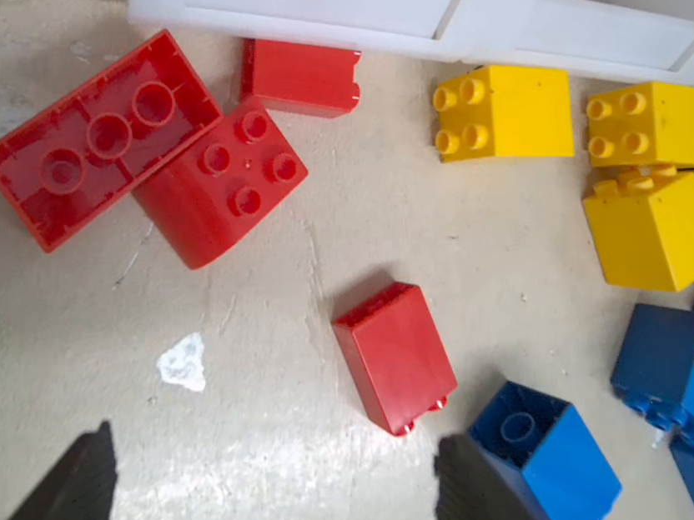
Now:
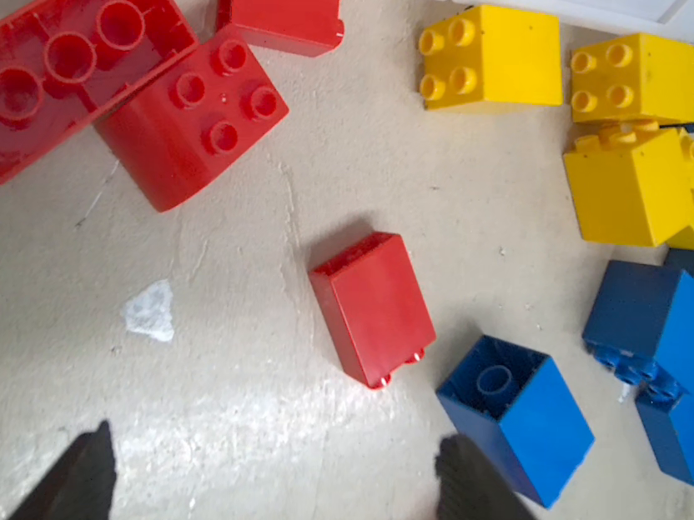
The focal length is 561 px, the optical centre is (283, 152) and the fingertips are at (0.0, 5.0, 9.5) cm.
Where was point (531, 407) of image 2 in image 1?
[555, 454]
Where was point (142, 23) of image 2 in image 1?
[172, 101]
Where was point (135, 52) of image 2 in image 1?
[167, 127]
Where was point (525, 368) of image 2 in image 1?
[548, 415]
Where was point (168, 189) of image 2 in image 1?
[198, 249]
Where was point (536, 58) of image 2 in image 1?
[546, 113]
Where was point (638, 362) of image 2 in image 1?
[667, 408]
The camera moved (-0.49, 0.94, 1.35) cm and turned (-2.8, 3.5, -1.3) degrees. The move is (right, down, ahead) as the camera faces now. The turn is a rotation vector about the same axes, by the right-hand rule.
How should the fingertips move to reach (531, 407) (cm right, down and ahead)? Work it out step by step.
In image 1: (555, 454)
Lens distortion: small
Without the rotation = (555, 454) rotated by (2.8, -3.5, 1.3) degrees = (502, 418)
Parallax in x = 502 − 531 = -29 px
Pixels from centre = 502 − 283 = 219 px
Depth = (focal length × move right − pixels from centre × move ahead) ÷ parallax = (561 × (-0.49) − 219 × 1.35) ÷ (-29) = (-274.89 − 295.65) ÷ (-29) = -570.54 ÷ (-29) = 19.7 cm
Right of the camera ≈ 8.8 cm
Down from the camera ≈ 8.4 cm
From the fingertips = (right, down, depth) − fingertips = (8.8, 8.4, 19.7) − (0.0, 5.0, 9.5) = (8.8, 3.4, 10.2) cm
Would closing now pinch that exact spot? no
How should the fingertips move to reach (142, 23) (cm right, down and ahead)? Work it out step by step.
In image 1: (172, 101)
Lens distortion: small, but non-square pixels can throw off triangulation
Depth by eye ≈ 15.4 cm
Right of the camera ≈ -3.9 cm
Down from the camera ≈ -3.3 cm
From the fingertips = (right, down, depth) − fingertips = (-3.9, -3.3, 15.4) − (0.0, 5.0, 9.5) = (-3.9, -8.3, 5.9) cm
Would closing now pinch that exact spot? no
